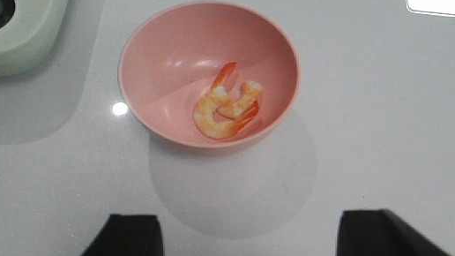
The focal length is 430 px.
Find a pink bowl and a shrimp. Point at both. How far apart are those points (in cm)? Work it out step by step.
Pink bowl: at (172, 58), depth: about 36.3 cm
Shrimp: at (215, 98), depth: about 35.6 cm
Gap in the image plane: about 5.0 cm
Depth gap = 36.3 - 35.6 = 0.7 cm
Total distance = sqrt(gap in the image plane^2 + depth gap^2) = sqrt(5.0^2 + 0.7^2) = 5.0 cm
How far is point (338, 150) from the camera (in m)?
0.360
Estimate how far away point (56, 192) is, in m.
0.329
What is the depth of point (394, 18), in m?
0.437
